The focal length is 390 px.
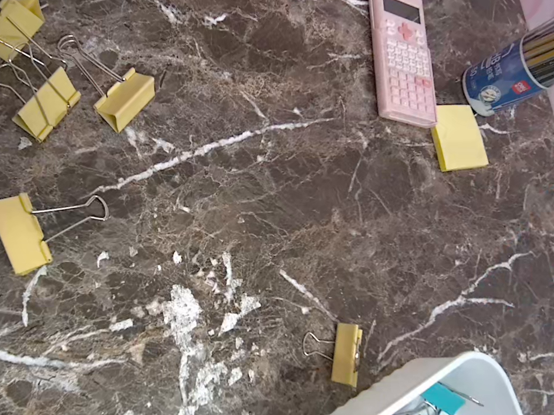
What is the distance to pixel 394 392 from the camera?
347 millimetres

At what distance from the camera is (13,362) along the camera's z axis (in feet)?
0.78

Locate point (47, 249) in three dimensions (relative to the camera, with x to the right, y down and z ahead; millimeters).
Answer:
(-163, 28, 253)

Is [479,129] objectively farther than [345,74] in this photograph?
Yes

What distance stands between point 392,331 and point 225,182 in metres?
0.23

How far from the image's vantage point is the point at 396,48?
1.670 feet

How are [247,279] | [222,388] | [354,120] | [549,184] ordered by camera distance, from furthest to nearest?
[549,184] > [354,120] > [247,279] > [222,388]

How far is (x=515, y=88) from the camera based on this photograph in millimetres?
548

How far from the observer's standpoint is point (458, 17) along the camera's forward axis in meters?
0.62

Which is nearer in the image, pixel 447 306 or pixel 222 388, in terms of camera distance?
pixel 222 388

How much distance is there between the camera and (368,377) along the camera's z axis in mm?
398

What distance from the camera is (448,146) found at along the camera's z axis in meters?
0.53

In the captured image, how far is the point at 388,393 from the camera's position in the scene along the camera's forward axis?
1.158ft

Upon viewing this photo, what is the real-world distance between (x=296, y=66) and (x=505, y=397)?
1.180ft

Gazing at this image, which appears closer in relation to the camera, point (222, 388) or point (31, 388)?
point (31, 388)

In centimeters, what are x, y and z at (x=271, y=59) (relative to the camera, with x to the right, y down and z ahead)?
(-1.1, -14.2, 42.6)

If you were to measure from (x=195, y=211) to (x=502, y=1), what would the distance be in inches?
24.01

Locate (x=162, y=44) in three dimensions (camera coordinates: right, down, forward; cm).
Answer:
(-10.8, -14.1, 36.2)

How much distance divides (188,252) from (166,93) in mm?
137

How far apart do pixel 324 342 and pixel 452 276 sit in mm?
195

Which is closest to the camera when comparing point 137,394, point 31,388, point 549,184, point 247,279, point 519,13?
point 31,388

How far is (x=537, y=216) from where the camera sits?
2.002 feet

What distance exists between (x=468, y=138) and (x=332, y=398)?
1.168ft
